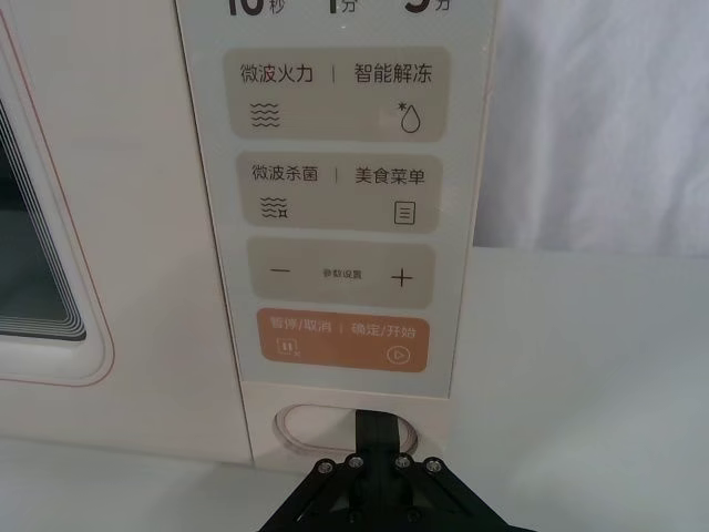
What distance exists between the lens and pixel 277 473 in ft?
0.668

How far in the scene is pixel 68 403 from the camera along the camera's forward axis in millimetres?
190

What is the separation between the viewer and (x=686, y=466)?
0.208 metres

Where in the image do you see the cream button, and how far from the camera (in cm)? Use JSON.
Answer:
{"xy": [316, 426], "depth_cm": 17.4}

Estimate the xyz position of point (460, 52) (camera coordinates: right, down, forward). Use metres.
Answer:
(0.026, -0.052, 0.104)

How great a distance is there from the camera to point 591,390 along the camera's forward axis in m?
0.251

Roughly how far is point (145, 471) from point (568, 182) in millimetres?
457

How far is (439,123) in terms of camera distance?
4.44 inches

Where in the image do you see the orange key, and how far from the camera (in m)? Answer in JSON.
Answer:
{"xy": [341, 343], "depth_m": 0.151}

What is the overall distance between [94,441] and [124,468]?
19mm

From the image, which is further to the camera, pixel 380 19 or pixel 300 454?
pixel 300 454

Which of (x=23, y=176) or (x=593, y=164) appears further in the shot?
(x=593, y=164)

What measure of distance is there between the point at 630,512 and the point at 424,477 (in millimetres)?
117

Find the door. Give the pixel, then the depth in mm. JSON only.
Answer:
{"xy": [105, 222], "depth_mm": 142}

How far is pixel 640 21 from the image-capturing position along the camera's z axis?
39.1 centimetres

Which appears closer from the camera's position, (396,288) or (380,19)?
(380,19)

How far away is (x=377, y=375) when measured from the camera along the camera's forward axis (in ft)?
0.513

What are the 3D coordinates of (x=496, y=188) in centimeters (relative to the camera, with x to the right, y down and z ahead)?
(15.7, -8.7, 47.7)

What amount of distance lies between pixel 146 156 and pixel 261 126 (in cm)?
3.8

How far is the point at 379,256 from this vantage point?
0.437 ft
